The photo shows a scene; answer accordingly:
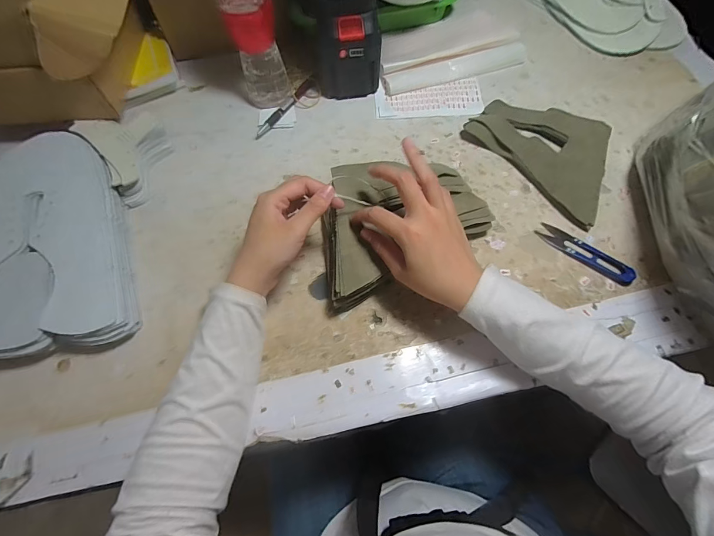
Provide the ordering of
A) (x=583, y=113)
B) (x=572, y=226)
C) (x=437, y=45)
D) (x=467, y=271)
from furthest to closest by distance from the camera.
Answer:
(x=437, y=45)
(x=583, y=113)
(x=572, y=226)
(x=467, y=271)

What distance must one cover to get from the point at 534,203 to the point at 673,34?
14.59 inches

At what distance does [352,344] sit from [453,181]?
0.722 ft

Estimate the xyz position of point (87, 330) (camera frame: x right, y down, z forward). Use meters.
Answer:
(-0.258, 0.060, 0.342)

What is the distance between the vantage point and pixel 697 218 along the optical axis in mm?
290

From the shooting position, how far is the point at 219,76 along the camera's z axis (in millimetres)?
533

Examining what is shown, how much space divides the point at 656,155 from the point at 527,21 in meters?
0.33

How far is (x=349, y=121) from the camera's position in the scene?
19.14 inches

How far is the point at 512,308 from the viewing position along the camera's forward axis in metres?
0.30

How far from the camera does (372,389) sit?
0.34 metres

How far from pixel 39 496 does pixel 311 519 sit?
28.9 centimetres

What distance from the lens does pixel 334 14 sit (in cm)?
41.3

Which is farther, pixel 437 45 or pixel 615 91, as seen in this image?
pixel 437 45

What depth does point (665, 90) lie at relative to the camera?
47.8cm

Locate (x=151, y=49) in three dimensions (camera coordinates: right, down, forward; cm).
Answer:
(-29.5, -31.4, 51.4)

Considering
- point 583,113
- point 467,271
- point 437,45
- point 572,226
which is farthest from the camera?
point 437,45

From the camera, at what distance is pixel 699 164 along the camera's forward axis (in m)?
0.30

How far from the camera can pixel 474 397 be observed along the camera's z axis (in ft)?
1.11

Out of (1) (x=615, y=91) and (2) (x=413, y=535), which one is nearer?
(2) (x=413, y=535)

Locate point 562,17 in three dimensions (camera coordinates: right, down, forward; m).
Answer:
(0.314, -0.383, 0.546)

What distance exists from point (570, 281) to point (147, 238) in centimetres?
47.7

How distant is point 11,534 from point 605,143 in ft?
5.76

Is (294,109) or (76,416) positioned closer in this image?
(76,416)
